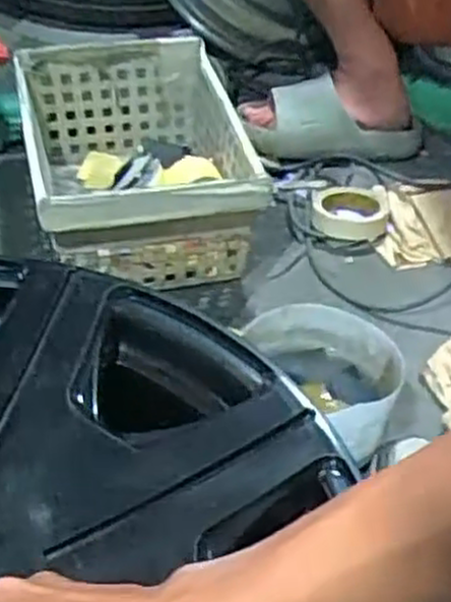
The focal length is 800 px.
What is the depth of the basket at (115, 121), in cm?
93.5
